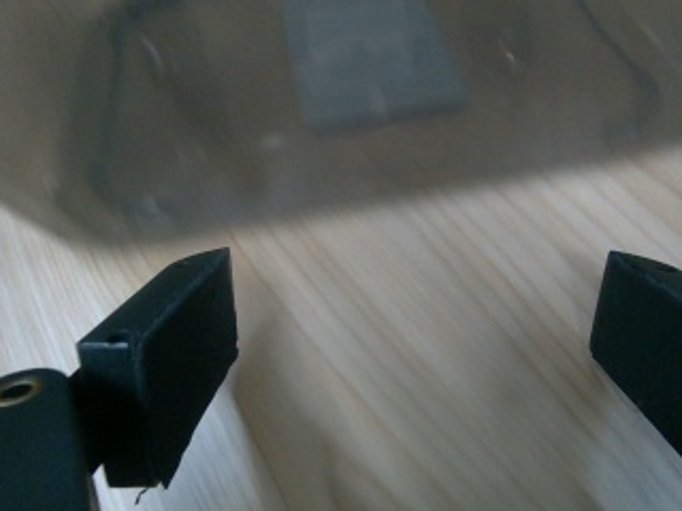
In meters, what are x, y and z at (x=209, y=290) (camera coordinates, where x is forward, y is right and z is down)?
(0.083, -0.023, 0.006)

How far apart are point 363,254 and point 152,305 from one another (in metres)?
0.059

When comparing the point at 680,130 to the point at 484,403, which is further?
the point at 680,130

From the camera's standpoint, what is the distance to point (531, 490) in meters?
0.089

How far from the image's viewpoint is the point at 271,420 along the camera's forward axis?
0.101 metres

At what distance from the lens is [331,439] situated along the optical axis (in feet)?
0.319

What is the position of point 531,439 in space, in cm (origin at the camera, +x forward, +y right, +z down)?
(9.3, 3.9, 3.8)

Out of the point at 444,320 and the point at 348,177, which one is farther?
the point at 348,177

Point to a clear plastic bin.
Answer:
(365, 96)

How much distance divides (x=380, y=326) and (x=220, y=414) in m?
0.040

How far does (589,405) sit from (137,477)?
0.086 meters

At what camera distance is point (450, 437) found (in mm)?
95

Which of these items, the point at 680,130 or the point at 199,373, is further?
the point at 680,130

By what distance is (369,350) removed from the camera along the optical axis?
10.6 centimetres

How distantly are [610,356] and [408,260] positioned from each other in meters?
0.050

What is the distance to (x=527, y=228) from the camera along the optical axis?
118 millimetres

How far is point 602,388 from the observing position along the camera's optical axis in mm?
97

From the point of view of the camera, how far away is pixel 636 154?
4.99 inches
